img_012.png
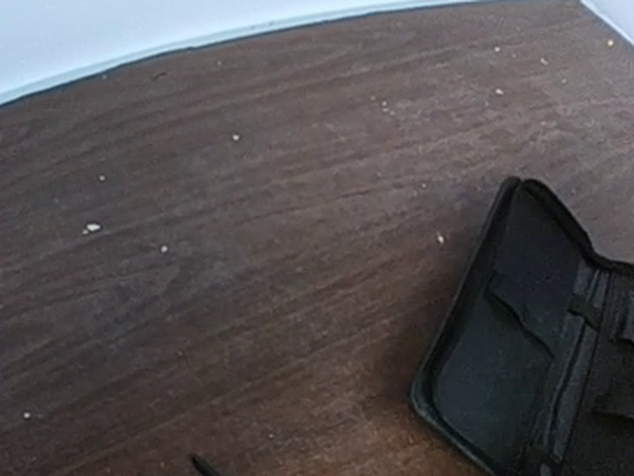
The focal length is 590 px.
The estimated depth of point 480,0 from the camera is 70.6 centimeters.
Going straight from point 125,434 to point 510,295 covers 26.8 centimeters.
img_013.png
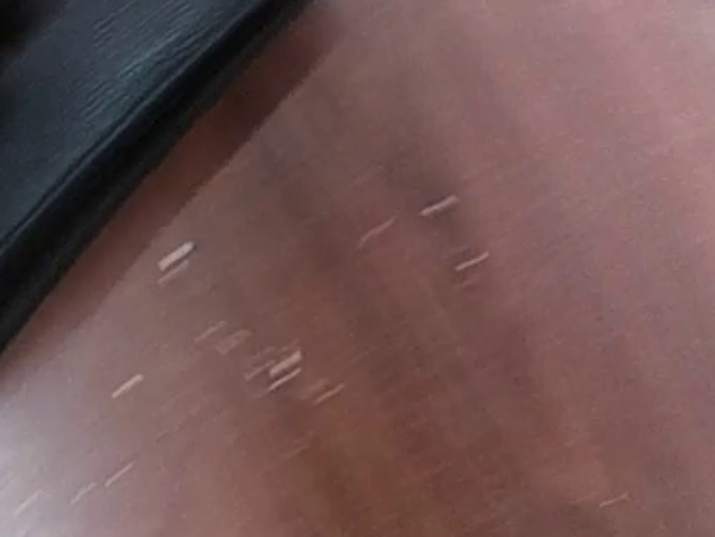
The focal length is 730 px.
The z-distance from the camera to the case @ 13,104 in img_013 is 19.3 centimeters.
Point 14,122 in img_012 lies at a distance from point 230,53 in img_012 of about 20.9 centimeters.
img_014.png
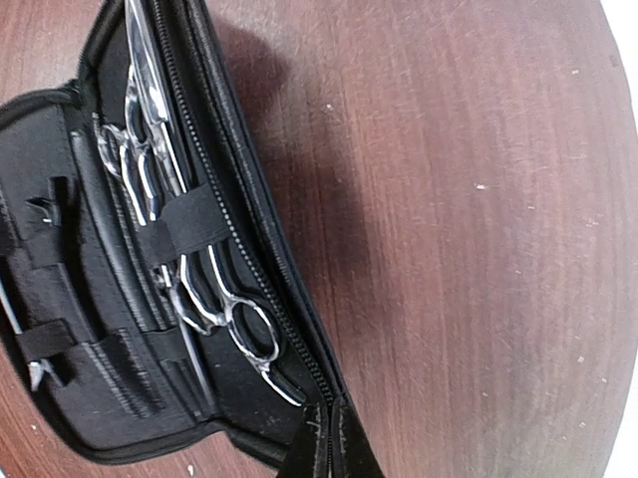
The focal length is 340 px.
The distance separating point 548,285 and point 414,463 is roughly 17.9 centimeters.
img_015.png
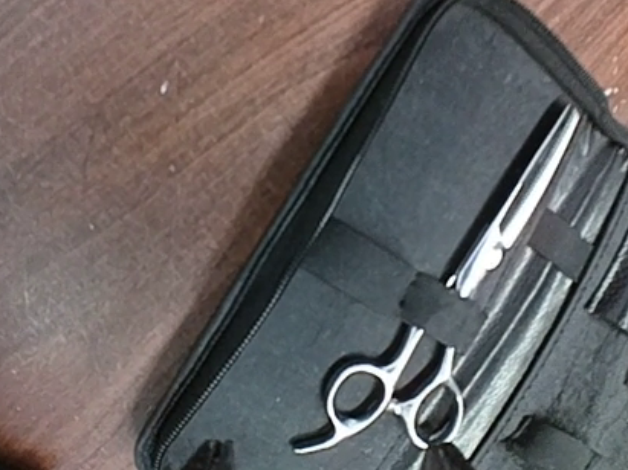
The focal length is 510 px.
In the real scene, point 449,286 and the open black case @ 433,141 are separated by 5.3 centimeters, point to point.
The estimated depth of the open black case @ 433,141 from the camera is 17.5 centimeters.
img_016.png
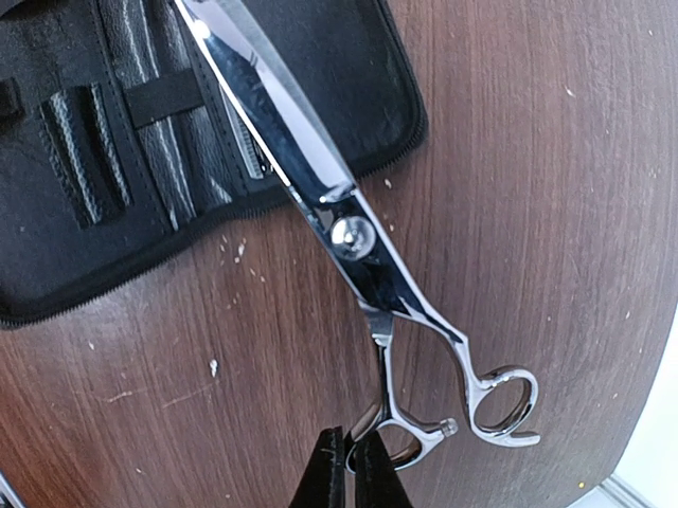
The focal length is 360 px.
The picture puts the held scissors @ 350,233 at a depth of 6.1 centimeters.
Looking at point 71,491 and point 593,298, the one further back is point 593,298.
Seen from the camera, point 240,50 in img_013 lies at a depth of 23.8 centimeters.
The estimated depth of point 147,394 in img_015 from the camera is 17.9 centimeters.
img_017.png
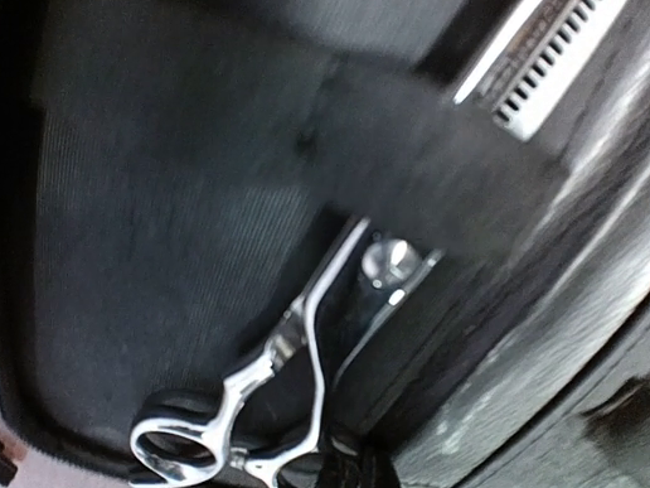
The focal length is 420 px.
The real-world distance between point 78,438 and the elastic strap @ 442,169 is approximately 11.2 centimeters.
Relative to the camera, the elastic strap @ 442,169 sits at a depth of 5.1 centimeters.
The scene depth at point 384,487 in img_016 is 6.2 centimeters.
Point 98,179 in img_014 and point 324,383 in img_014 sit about 15.0 centimeters from each other.
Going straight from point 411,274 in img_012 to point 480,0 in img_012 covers 46.7 centimeters.
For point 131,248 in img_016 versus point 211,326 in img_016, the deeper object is point 211,326 in img_016.
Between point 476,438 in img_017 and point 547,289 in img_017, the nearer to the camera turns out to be point 547,289 in img_017.
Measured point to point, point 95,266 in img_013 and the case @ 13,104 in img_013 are 5.8 centimeters apart.
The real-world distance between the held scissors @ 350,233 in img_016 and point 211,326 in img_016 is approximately 12.4 centimeters.
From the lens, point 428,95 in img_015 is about 17.2 centimeters away.
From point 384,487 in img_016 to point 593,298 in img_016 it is 26.9 centimeters.
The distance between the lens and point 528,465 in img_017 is 8.2 centimeters.
